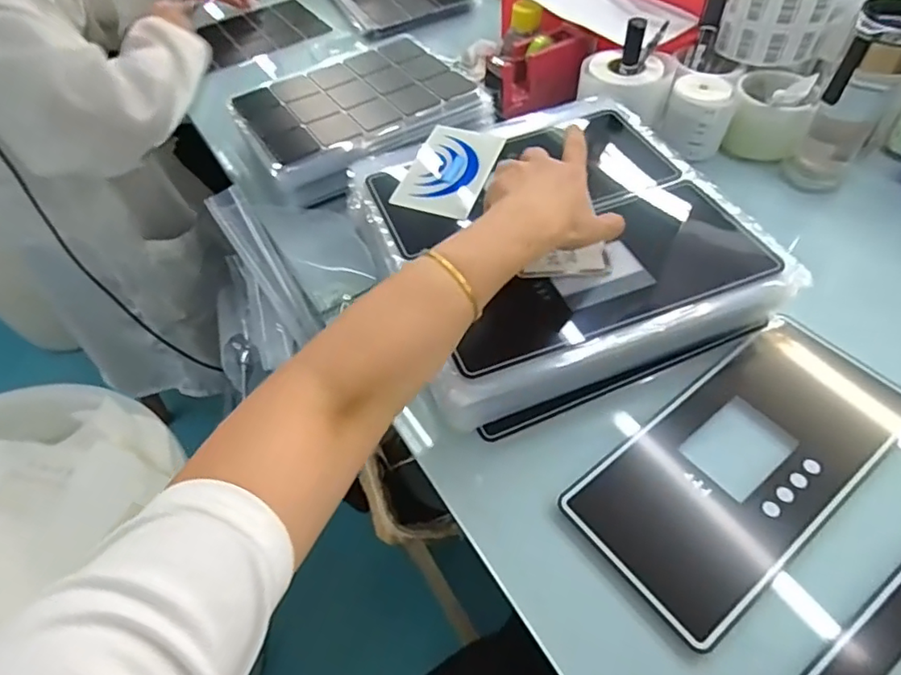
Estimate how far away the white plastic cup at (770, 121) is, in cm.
66.4
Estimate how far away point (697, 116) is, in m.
0.630
